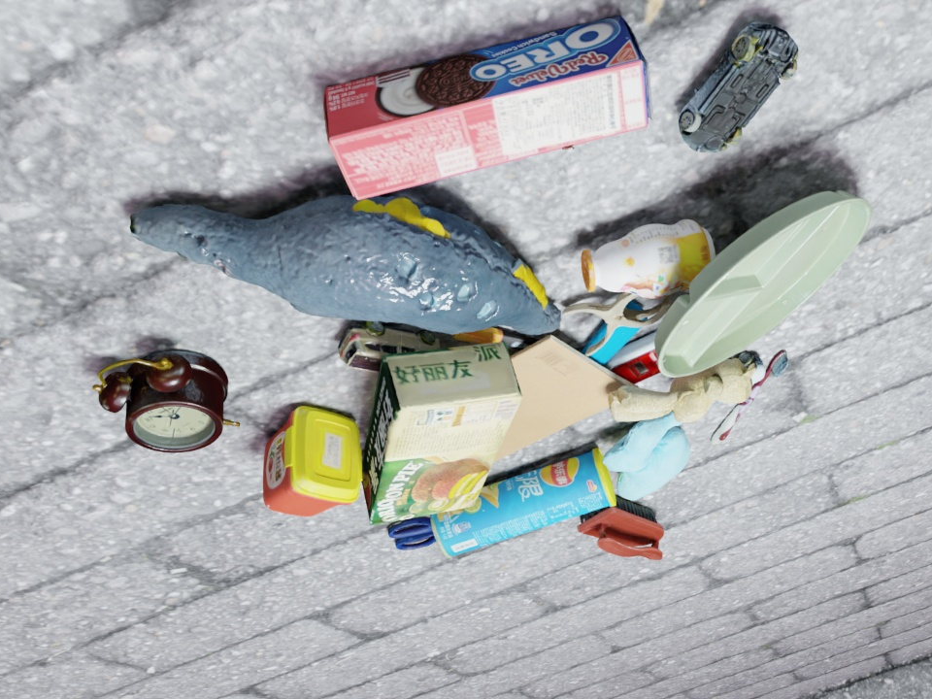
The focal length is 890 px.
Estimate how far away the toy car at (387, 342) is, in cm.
79.1
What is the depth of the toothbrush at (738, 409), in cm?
104.4
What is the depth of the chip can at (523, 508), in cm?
105.3
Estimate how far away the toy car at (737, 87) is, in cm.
64.1
